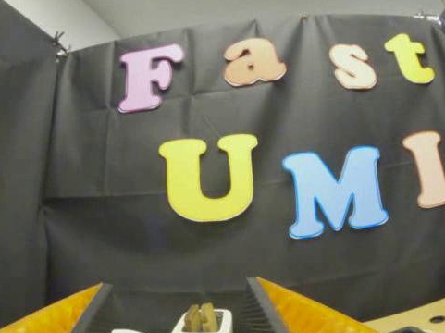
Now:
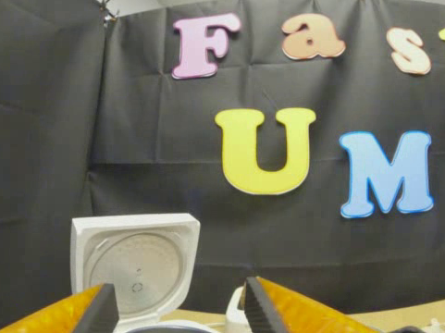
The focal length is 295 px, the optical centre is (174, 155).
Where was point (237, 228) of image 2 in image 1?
[187, 255]
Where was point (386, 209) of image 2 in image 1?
[337, 226]
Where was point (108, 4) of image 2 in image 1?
[61, 39]
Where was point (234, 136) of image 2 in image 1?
[178, 166]
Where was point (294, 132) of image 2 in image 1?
[237, 158]
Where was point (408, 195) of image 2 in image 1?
[360, 211]
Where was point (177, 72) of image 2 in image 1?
[123, 106]
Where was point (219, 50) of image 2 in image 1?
[163, 82]
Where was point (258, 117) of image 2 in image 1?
[201, 145]
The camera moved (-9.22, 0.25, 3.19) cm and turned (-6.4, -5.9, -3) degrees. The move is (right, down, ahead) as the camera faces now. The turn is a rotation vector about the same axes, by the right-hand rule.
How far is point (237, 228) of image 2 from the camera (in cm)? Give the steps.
Match in image 1: (187, 255)
Lens distortion: too large to triangulate
Estimated depth: about 97.7 cm
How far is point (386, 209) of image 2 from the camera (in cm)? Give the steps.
Match in image 1: (337, 226)
Lens distortion: too large to triangulate
Estimated depth: about 80.2 cm
